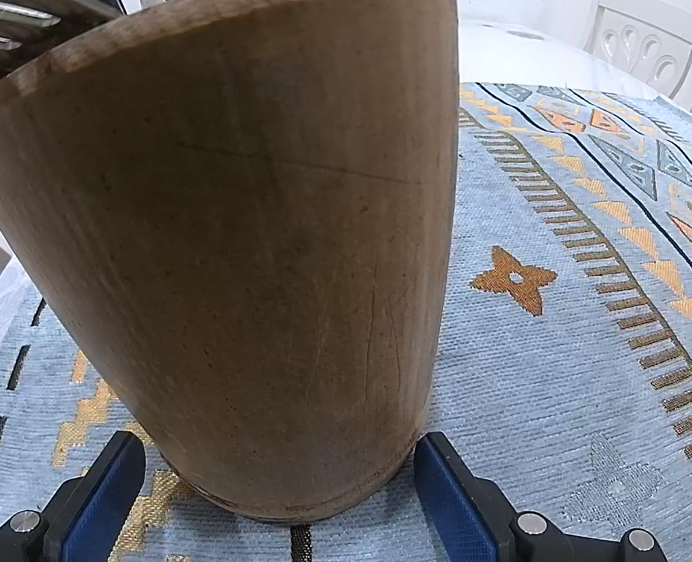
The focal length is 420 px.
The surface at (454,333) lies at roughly six inches from the camera.
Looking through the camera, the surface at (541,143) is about eleven inches away.
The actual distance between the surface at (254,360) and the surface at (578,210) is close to nine inches.
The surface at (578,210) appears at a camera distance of nine inches.
